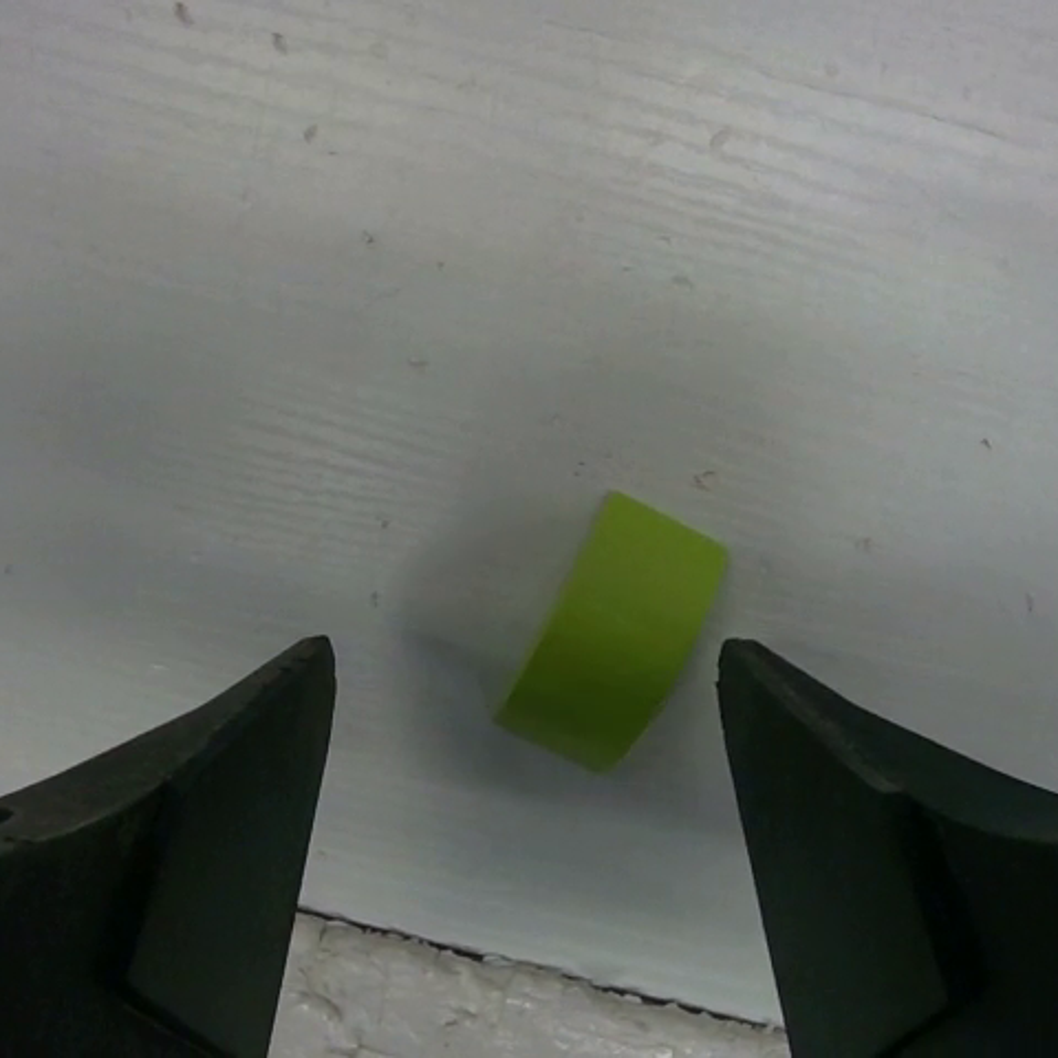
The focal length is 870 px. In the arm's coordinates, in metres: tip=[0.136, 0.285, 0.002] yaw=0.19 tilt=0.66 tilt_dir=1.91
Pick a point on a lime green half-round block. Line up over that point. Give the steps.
Lime green half-round block: at (611, 627)
Going straight down, the gripper lands at: (539, 633)
Gap right in the picture ~ 0.012 m
Gap up in the picture ~ 0.001 m
Picture right, in the arm's axes = (cos(yaw), sin(yaw)) = (cos(0.19), sin(0.19)) = (0.982, 0.189)
Picture up, in the arm's axes = (-sin(yaw), cos(yaw)) = (-0.189, 0.982)
Move = gap right * picture right + gap up * picture up = 0.012 * (0.982, 0.189) + 0.001 * (-0.189, 0.982) = (0.012, 0.003) m
Goal = tip + move = (0.136, 0.285) + (0.012, 0.003) = (0.148, 0.288) m
Length of the move = sqrt(0.012**2 + 0.003**2) = 0.012 m
Lined up already (within 0.02 m)? 0.012 < 0.02, so yes
